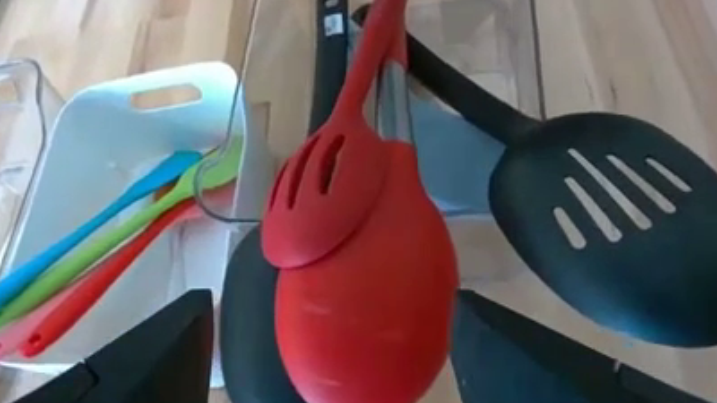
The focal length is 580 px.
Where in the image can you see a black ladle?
(259,369)

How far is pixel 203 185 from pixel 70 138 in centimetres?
9.7

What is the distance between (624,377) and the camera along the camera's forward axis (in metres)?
0.076

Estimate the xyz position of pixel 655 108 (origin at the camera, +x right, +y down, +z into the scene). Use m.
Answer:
(0.169, -0.054, 0.361)

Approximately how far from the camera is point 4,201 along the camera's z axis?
0.465m

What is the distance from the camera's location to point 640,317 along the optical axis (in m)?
0.185

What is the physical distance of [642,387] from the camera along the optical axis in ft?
0.240

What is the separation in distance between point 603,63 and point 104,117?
0.329 meters

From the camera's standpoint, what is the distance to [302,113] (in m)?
0.429

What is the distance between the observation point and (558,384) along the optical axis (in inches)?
2.95

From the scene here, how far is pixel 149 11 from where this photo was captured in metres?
0.545

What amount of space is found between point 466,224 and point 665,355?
116 millimetres

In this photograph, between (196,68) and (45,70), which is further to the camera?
(45,70)

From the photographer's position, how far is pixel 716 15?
1.256 ft

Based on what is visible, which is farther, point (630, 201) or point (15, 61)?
point (15, 61)

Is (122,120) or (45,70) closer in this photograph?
(122,120)

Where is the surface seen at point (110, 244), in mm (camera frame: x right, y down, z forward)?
(-152, 26, 339)

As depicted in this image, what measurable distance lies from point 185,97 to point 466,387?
1.137 ft
